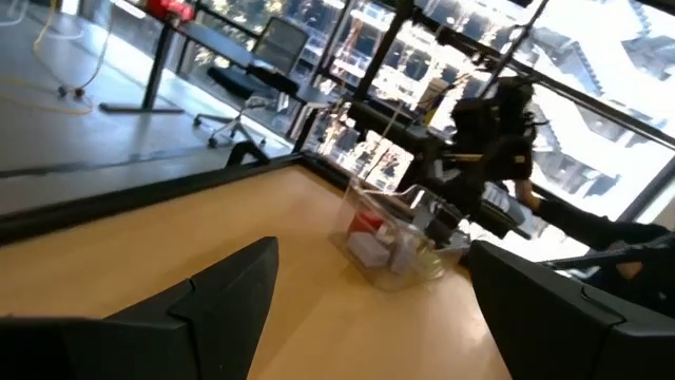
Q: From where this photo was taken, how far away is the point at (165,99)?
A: Approx. 3.18 m
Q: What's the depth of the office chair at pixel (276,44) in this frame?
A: Approx. 2.95 m
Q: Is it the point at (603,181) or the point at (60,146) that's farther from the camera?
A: The point at (603,181)
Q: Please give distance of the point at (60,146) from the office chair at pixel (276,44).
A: Approx. 1.79 m
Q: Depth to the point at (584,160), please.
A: Approx. 3.23 m
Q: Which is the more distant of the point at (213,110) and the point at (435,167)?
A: The point at (213,110)
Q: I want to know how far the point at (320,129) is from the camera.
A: Approx. 2.44 m
